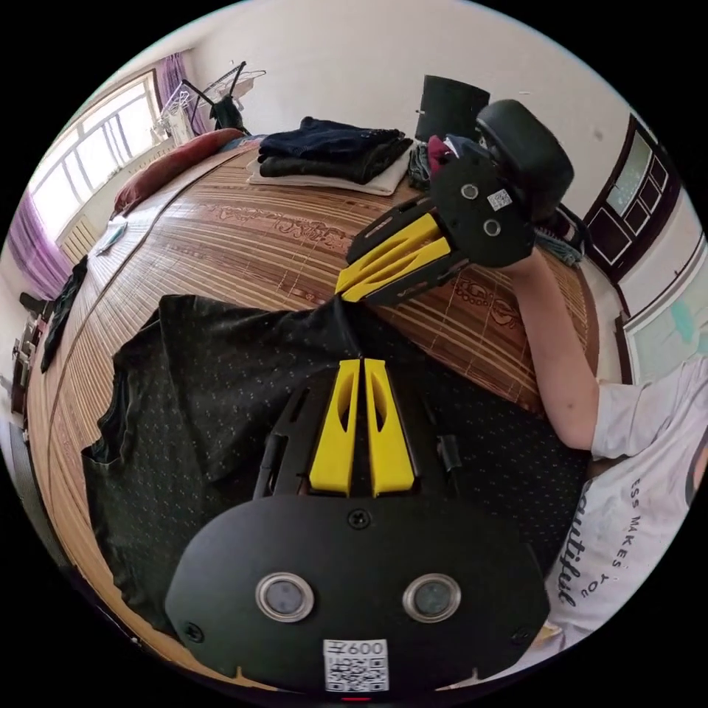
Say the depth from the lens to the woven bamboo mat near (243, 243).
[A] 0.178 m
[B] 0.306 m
B
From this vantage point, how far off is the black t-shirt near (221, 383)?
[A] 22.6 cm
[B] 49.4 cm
A
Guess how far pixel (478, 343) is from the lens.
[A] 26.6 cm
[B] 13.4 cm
A
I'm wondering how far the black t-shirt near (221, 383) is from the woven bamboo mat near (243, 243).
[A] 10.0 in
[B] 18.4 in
A
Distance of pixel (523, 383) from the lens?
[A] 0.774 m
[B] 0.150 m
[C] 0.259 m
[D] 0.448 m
C
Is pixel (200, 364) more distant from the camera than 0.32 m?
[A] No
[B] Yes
A
